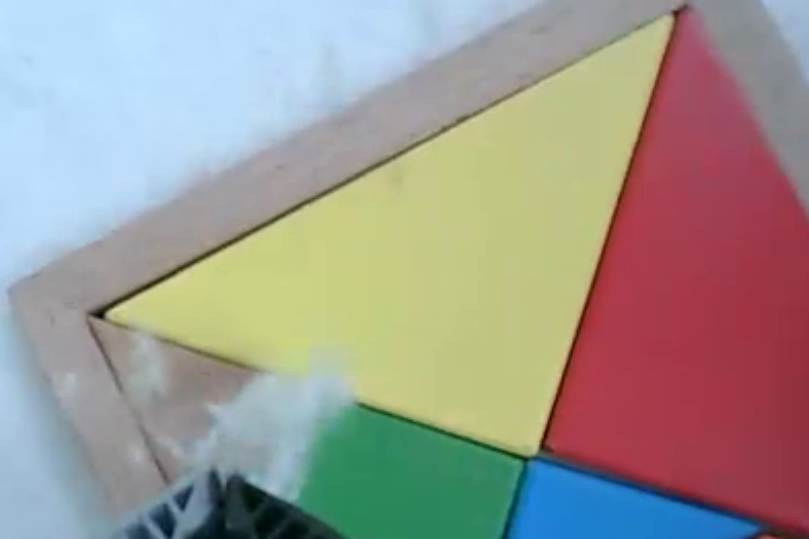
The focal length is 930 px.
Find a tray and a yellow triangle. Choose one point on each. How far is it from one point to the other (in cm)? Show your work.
Tray: at (359, 147), depth ≈ 14.3 cm
Yellow triangle: at (443, 256), depth ≈ 14.1 cm
Difference in the image plane ≈ 2.1 cm
Depth difference = 14.3 − 14.1 = 0.2 cm
Distance = √(difference in the image plane² + depth difference²) = √(2.1² + 0.2²) = 2.1 cm
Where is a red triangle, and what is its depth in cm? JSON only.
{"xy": [709, 299], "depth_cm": 13.6}
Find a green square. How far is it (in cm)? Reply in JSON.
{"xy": [408, 492], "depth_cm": 13.9}
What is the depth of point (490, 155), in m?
0.140
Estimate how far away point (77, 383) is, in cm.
14.6
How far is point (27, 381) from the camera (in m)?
0.153
